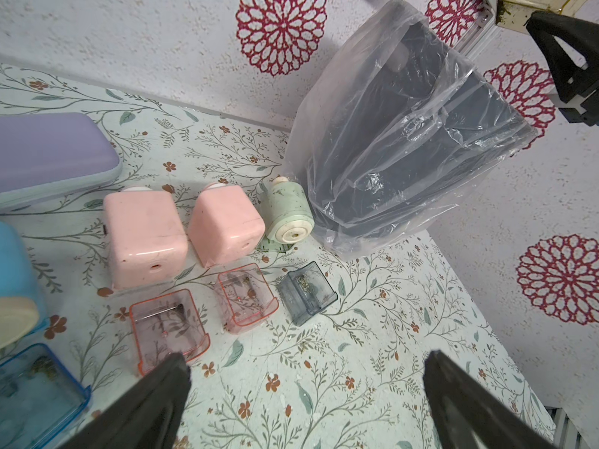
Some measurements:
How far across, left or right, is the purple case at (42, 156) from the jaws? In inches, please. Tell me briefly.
That's 10 inches left.

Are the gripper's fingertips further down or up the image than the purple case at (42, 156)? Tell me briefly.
The gripper's fingertips are further down in the image.

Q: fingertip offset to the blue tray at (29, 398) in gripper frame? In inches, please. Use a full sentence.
The fingertips need to go 8 inches left, 4 inches down and 2 inches forward.

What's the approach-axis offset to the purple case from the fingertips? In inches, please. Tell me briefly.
About 6 inches.

